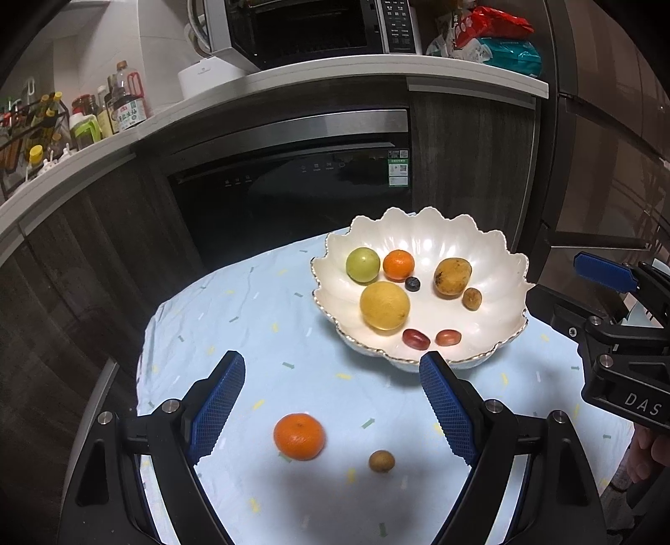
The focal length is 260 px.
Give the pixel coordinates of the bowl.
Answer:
(498, 336)

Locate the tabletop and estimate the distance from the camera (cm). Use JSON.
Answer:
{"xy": [260, 319], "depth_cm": 35.0}

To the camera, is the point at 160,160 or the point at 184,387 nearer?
the point at 184,387

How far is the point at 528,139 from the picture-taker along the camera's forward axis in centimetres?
39.4

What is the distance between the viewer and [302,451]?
7.43 inches

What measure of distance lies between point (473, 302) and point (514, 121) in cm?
45.4

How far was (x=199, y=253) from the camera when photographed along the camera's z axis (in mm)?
691

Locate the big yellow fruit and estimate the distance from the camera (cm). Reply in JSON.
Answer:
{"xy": [384, 305], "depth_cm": 27.3}

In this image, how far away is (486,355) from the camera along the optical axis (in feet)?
0.611

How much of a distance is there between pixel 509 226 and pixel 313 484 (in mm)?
708

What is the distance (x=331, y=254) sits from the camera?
0.354m

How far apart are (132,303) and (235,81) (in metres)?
0.530

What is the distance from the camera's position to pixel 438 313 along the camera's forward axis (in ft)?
1.018

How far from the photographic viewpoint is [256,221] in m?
0.615

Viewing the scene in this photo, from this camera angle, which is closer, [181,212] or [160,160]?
[160,160]

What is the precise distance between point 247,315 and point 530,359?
0.388 metres

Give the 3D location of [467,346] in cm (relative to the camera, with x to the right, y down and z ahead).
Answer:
(15.5, 7.0, 25.9)

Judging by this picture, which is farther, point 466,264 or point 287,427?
point 466,264

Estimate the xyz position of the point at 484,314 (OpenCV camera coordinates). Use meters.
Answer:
(0.199, 0.038, 0.291)

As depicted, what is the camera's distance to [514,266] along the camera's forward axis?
11.20 inches
